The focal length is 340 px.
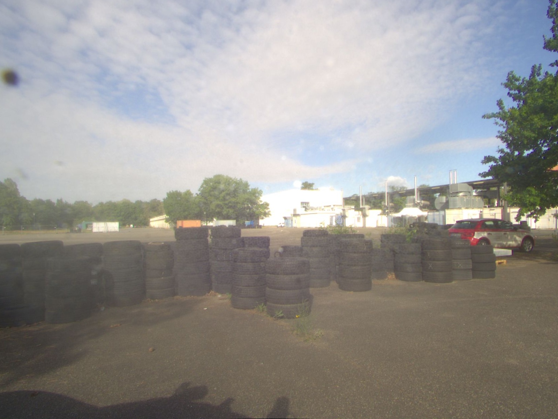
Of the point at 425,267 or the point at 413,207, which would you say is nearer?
the point at 425,267

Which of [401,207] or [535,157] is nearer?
[535,157]

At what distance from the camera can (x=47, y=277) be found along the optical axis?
16.4 feet

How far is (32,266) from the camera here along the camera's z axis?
18.1ft

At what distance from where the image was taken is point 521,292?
707 centimetres

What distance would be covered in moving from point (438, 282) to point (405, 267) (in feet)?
2.59

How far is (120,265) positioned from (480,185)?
62.3 meters

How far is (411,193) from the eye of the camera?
70438 mm

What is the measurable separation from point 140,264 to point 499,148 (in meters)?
13.7

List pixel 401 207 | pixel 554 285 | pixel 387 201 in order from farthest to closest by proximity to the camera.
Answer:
pixel 401 207
pixel 387 201
pixel 554 285

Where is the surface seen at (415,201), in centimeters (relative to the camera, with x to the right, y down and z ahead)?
(2484, -135, 6290)

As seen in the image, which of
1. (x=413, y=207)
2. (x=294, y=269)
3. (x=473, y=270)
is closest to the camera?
(x=294, y=269)

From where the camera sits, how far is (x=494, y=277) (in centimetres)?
862

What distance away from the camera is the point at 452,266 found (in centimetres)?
821

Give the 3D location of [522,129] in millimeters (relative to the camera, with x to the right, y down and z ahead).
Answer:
(6718, -2137, 9699)

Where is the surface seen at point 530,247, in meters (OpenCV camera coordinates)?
(10.74, 1.56, 14.92)

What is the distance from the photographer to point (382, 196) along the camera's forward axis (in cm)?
7782

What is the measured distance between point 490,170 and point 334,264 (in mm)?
8555

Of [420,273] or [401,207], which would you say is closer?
[420,273]

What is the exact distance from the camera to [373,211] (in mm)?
75011

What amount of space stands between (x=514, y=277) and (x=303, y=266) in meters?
7.06

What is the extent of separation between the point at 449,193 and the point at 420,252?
2178 inches

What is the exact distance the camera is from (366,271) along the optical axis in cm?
693
